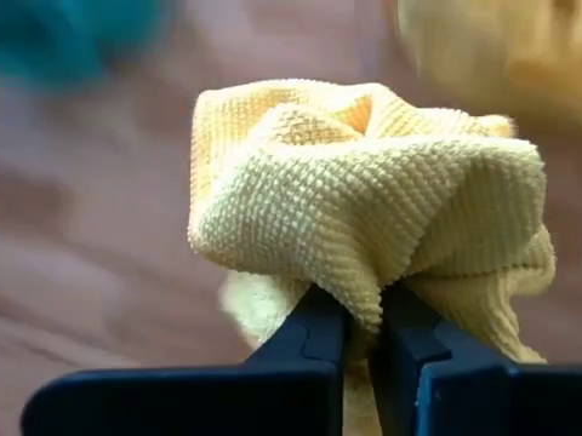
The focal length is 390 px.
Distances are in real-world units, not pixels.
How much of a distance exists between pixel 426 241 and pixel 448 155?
0.02 m

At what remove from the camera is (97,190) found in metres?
0.25

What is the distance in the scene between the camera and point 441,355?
0.06 meters

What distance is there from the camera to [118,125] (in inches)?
10.11

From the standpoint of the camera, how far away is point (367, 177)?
0.08 metres

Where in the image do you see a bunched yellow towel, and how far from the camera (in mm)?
(370,195), 76 mm

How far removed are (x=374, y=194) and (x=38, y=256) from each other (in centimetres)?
24.3

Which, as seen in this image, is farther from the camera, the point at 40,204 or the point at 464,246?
the point at 40,204

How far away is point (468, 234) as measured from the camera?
3.28 inches

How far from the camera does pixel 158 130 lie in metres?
0.25

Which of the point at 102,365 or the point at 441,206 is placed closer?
the point at 441,206

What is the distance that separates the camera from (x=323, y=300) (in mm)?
82

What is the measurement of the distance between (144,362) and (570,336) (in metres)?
0.25

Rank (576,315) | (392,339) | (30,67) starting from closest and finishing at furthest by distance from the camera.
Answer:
(392,339), (576,315), (30,67)

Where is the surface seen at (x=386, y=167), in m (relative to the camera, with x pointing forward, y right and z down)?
(0.076, 0.019, -0.010)

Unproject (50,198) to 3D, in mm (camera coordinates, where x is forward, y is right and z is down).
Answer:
(254, -148, -12)

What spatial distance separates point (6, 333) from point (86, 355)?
0.165ft

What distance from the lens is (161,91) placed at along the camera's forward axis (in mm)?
258
